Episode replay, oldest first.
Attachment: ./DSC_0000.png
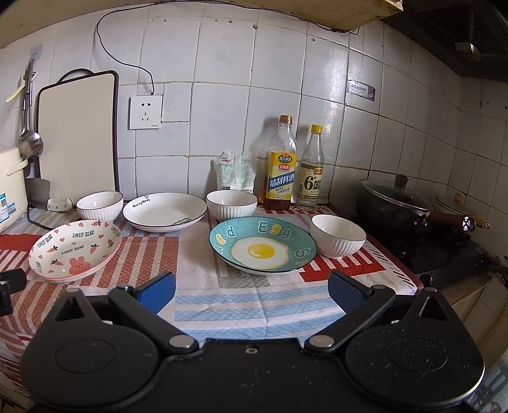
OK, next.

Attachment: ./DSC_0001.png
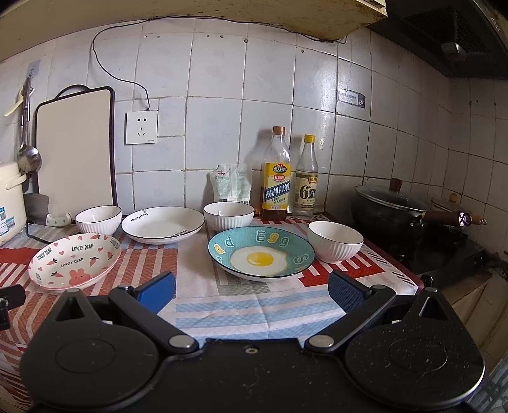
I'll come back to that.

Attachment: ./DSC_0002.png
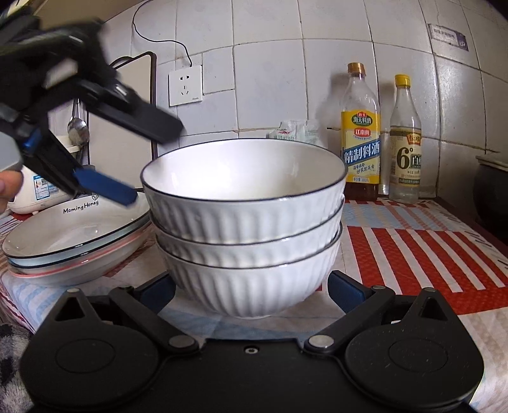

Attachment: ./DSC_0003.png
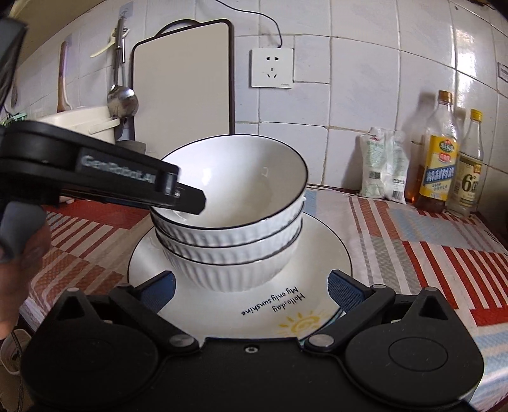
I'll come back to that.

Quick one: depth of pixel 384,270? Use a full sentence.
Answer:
In this image, the depth of pixel 384,270 is roughly 0.282 metres.
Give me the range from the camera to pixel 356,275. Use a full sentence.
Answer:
From the viewpoint of this photo, pixel 356,275 is 0.281 metres away.
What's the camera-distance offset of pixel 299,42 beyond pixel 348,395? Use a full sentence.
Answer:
Pixel 299,42 is more remote from the camera than pixel 348,395 by 0.328 metres.
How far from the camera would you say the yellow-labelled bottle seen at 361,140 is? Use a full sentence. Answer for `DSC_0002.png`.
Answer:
The camera depth at the yellow-labelled bottle seen at 361,140 is 0.365 metres.
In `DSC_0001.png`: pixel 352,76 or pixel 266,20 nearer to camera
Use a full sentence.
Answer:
The nearer to the camera, of pixel 352,76 and pixel 266,20, is pixel 266,20.
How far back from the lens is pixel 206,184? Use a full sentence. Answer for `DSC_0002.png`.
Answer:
Pixel 206,184 sits 0.155 metres from the camera.
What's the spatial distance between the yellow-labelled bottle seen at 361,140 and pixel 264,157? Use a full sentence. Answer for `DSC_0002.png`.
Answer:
As the crow flies, the yellow-labelled bottle seen at 361,140 to pixel 264,157 is 0.292 metres.
